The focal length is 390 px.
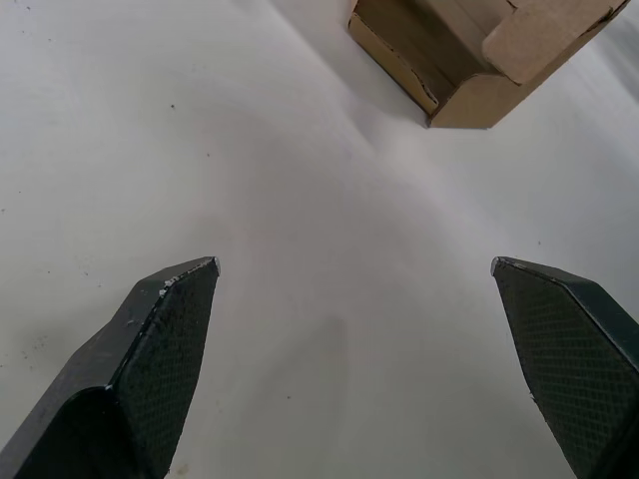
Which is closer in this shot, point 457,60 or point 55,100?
point 55,100

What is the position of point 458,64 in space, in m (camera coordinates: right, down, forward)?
(0.060, -0.075, 0.166)

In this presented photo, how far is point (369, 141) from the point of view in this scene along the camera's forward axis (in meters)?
0.17

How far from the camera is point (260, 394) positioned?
0.10m

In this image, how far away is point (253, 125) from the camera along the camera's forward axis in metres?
0.14

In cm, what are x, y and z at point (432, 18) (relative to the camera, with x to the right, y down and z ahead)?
(4.9, -9.4, 16.4)

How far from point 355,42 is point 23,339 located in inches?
6.82

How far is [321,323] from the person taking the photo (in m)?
0.12

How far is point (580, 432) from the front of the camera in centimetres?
6.7

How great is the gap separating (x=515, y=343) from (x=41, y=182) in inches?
5.15

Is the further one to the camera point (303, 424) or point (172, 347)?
point (303, 424)

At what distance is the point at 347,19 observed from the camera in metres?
0.19

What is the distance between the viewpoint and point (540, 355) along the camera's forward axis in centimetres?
8.0

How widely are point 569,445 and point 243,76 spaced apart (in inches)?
5.82

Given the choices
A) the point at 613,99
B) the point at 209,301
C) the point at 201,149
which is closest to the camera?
the point at 209,301

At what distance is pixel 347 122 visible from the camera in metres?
0.16

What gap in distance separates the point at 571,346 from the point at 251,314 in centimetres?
7.8

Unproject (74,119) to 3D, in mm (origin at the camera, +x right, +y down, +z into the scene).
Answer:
(-74, -37, 118)

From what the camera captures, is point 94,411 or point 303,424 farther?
point 303,424

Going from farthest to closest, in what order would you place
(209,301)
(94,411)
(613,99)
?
(613,99) → (209,301) → (94,411)

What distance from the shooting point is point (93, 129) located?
119mm

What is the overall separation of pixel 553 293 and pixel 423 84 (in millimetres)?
126

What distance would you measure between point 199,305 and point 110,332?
0.078 feet
